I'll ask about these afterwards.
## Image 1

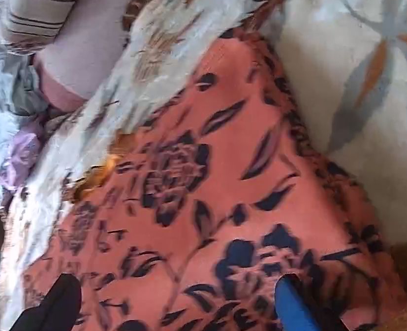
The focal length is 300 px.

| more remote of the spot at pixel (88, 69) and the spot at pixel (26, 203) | The spot at pixel (26, 203). |
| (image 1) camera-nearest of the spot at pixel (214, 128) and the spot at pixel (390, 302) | The spot at pixel (390, 302). |
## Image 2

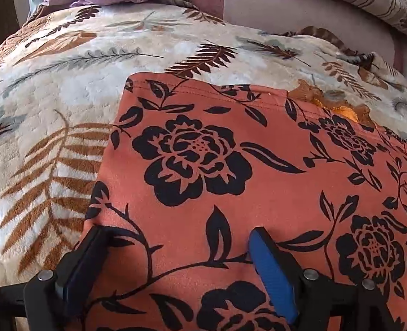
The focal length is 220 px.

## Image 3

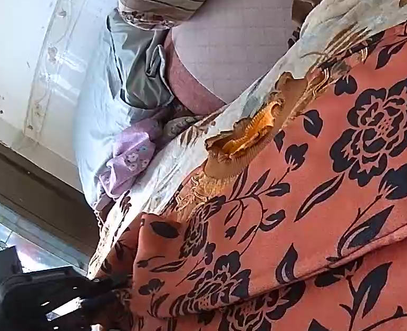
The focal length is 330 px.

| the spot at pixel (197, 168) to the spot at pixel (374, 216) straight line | 29.4 centimetres. |
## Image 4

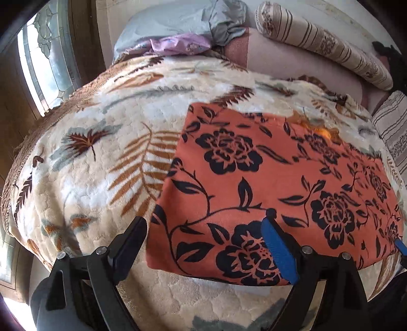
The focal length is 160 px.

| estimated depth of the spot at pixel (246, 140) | 18.7 centimetres. |
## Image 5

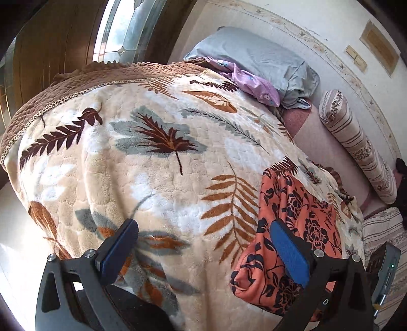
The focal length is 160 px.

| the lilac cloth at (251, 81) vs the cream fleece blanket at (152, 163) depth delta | 30.9 centimetres. |
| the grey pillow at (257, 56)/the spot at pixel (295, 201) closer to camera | The spot at pixel (295, 201). |
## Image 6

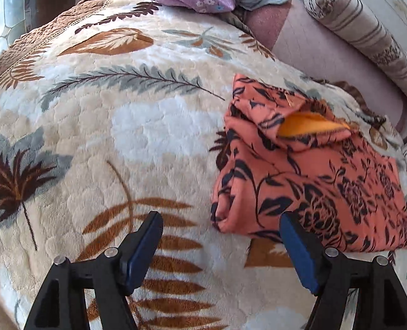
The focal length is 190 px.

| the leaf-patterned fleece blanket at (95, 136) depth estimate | 16.5 centimetres. |
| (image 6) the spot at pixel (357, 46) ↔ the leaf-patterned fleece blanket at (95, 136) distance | 66.3 centimetres. |
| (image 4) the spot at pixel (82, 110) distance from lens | 28.9 centimetres. |
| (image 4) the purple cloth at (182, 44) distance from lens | 41.2 centimetres. |
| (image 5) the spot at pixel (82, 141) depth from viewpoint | 15.3 centimetres. |
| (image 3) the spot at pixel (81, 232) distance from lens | 129.3 centimetres. |
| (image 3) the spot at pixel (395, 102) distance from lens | 16.2 centimetres. |
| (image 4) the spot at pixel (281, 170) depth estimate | 16.3 centimetres. |
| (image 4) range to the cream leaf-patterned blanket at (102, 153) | 19.4 centimetres. |
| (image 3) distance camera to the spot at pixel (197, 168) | 41.1 centimetres. |
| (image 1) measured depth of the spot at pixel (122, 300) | 20.3 centimetres. |
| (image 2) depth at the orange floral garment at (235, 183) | 13.3 centimetres. |
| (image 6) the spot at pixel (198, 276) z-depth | 12.9 centimetres. |
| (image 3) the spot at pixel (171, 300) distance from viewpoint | 25.1 centimetres. |
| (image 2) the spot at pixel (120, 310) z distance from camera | 8.1 centimetres. |
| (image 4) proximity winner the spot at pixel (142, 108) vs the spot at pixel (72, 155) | The spot at pixel (72, 155). |
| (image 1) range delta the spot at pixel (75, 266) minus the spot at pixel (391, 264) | 19.9 centimetres. |
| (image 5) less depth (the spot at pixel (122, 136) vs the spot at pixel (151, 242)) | The spot at pixel (151, 242). |
